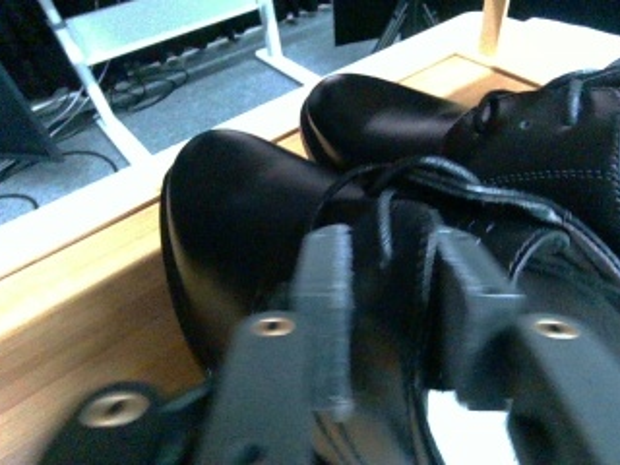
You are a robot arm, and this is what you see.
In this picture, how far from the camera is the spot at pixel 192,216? 20.0 cm
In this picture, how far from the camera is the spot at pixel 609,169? 11.0 cm
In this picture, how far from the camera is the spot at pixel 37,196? 163.4 cm
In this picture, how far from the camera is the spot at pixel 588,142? 12.3 cm
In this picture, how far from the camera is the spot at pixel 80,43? 157.7 cm
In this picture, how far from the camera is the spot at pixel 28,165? 176.4 cm
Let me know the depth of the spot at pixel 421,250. 9.3 cm
